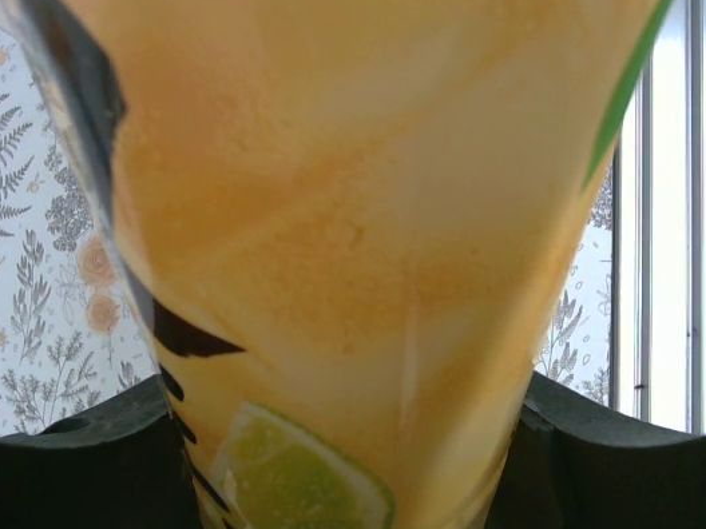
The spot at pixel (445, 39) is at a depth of 4.8 cm.
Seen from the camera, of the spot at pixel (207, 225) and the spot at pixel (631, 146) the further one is the spot at pixel (631, 146).
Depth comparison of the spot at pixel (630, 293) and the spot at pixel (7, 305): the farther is the spot at pixel (7, 305).
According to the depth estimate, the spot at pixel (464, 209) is 5.5 cm from the camera.
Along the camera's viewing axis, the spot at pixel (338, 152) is 5.1 cm out.
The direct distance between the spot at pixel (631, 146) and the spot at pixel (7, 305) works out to 49.4 cm.
